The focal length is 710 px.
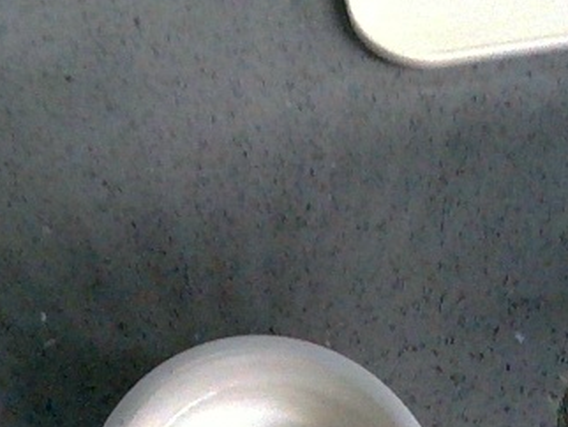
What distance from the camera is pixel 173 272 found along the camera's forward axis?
0.274 metres

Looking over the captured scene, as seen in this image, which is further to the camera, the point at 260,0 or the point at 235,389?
the point at 260,0

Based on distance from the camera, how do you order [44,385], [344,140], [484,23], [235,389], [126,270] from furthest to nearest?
[484,23] → [344,140] → [126,270] → [44,385] → [235,389]

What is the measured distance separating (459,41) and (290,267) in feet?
0.427

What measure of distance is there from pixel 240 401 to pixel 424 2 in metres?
0.203

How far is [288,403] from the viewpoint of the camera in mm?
231

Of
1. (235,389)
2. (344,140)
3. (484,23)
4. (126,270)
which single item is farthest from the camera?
(484,23)

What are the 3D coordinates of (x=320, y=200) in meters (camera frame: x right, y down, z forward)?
(0.014, -0.005, 0.290)

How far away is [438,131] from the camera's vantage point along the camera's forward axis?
12.05 inches

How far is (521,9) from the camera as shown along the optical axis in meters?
0.333

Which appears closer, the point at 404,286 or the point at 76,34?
the point at 404,286

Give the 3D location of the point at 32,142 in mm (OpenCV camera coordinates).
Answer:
(-109, -31, 296)

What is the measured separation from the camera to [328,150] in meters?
0.300

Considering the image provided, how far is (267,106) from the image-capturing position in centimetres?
30.8

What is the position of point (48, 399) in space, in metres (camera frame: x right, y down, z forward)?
(-0.087, 0.069, 0.251)

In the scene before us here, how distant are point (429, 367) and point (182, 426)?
94mm

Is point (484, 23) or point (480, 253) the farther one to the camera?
point (484, 23)

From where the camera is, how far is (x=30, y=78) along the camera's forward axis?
311 mm

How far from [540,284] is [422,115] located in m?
0.085

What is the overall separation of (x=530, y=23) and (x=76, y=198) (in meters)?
0.213

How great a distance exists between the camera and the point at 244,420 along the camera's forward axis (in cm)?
23.8

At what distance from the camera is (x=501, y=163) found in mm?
301
